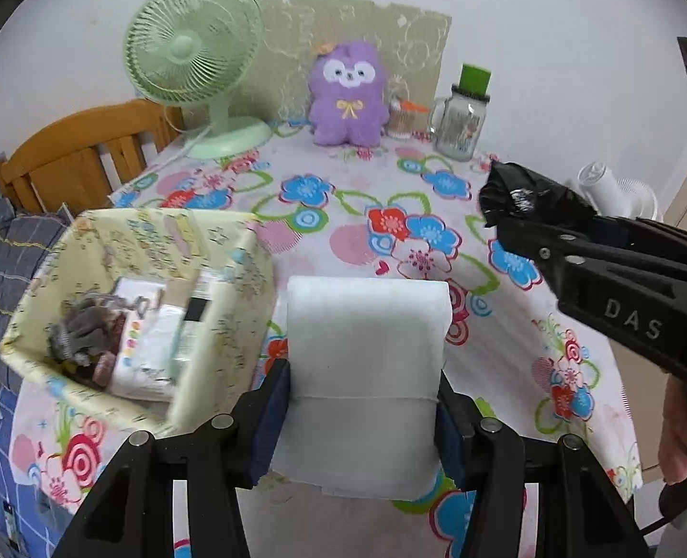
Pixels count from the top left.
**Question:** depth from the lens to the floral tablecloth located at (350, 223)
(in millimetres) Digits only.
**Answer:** 345

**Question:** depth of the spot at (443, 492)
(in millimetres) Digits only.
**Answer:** 164

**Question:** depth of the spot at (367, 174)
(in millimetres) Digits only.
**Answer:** 424

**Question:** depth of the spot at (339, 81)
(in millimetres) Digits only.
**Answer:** 423

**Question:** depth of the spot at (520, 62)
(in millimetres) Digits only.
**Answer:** 423

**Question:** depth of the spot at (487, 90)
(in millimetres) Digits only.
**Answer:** 494

